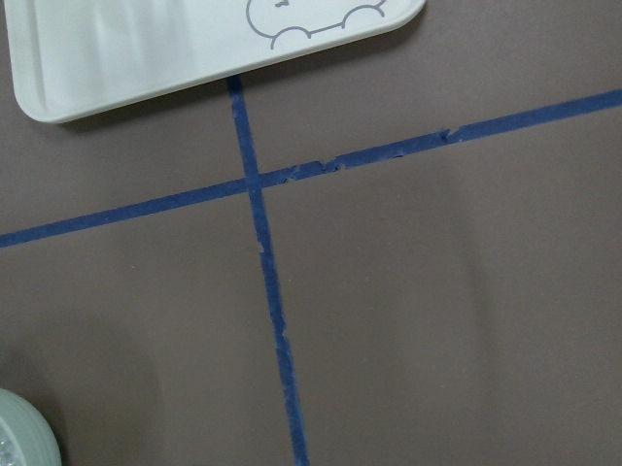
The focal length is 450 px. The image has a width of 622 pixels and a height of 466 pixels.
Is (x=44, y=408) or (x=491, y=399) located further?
(x=44, y=408)

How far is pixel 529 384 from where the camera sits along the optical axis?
0.875 feet

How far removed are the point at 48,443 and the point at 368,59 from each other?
330 mm

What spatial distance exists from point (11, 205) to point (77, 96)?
0.10 m

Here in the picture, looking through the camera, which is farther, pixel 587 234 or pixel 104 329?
pixel 104 329

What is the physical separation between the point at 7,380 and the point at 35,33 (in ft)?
0.87

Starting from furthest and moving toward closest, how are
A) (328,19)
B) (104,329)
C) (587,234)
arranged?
(104,329) → (328,19) → (587,234)

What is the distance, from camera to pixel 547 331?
0.874 feet

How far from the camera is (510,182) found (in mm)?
276

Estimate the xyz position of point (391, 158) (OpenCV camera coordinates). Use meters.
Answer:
(0.051, -0.047, 0.290)

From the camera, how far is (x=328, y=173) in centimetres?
29.8

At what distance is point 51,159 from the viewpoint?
13.38 inches

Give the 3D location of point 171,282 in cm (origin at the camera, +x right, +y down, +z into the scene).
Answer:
(-9.8, 3.5, 31.5)

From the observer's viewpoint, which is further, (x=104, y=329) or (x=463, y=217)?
(x=104, y=329)

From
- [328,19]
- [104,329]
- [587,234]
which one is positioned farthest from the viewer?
[104,329]

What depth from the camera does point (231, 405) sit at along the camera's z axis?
301mm

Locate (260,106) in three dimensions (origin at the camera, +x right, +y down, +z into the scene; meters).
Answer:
(-0.035, -0.086, 0.310)

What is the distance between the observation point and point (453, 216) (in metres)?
0.28

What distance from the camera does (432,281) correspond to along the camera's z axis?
0.28m

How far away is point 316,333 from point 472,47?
20.9 centimetres

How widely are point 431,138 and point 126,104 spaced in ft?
0.70

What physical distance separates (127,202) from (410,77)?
0.21 m

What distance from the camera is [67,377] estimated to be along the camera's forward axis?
1.069ft
